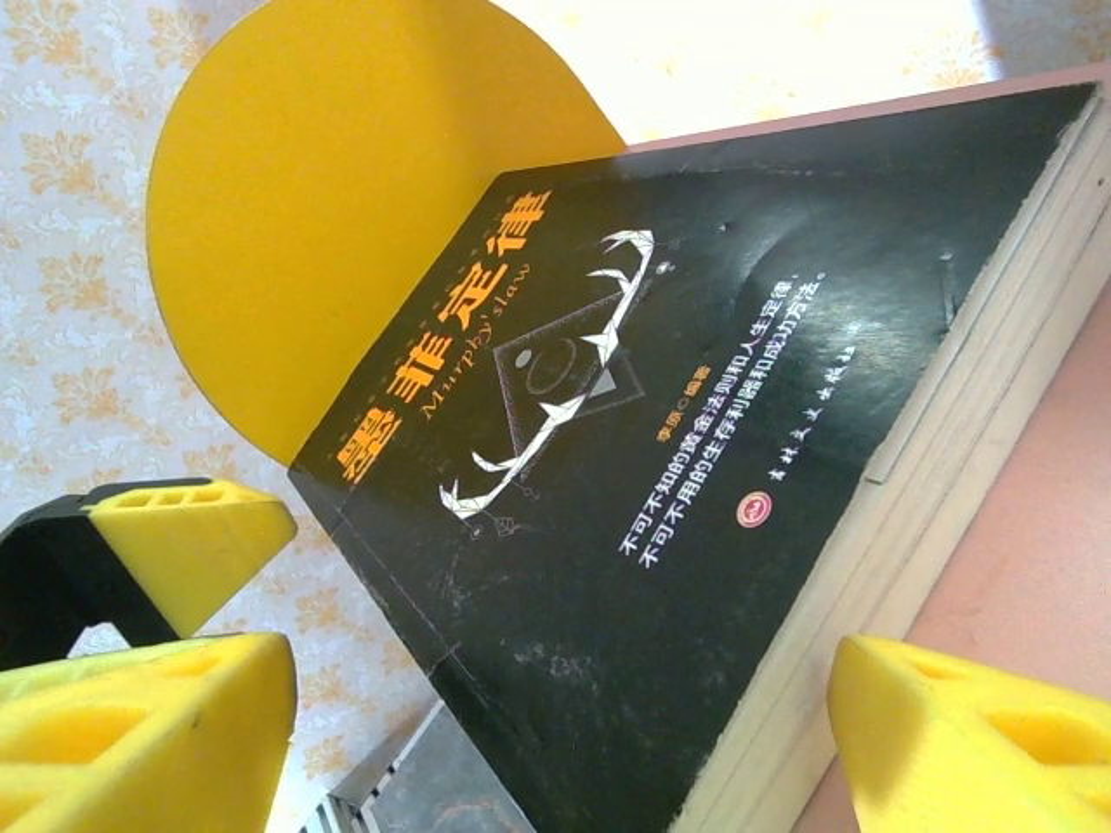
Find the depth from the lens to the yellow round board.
0.239 m
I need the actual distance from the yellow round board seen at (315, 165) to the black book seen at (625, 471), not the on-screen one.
0.178 m
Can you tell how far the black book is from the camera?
0.128 m
